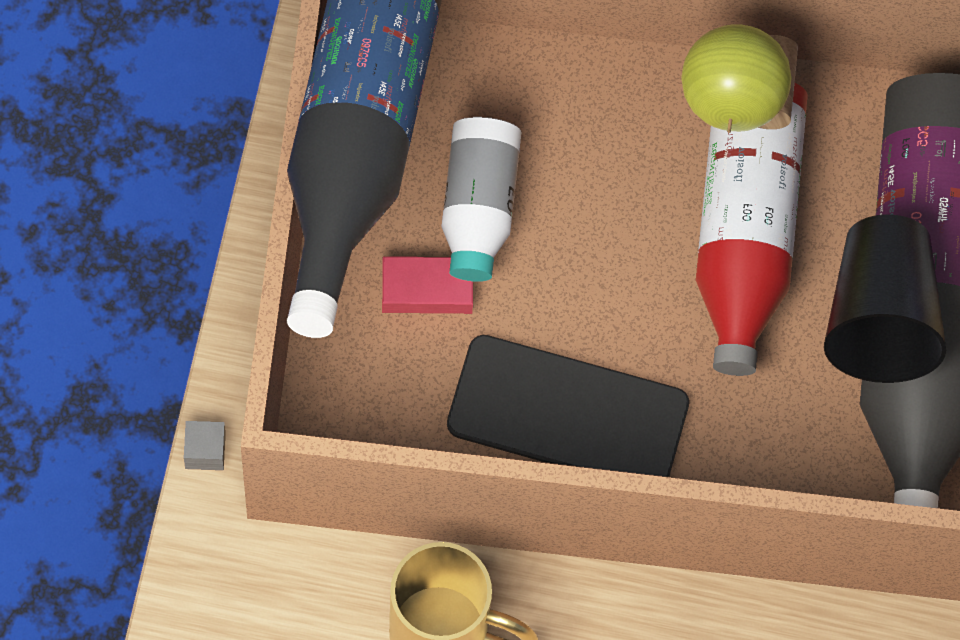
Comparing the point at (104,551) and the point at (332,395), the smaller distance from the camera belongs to the point at (332,395).
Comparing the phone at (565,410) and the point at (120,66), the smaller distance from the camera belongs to the phone at (565,410).
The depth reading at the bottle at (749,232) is two hundred eighty-six centimetres.
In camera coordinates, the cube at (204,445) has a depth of two hundred eighty-four centimetres.
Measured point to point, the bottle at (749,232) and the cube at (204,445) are forty centimetres apart.
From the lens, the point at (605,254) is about two hundred ninety-two centimetres away.
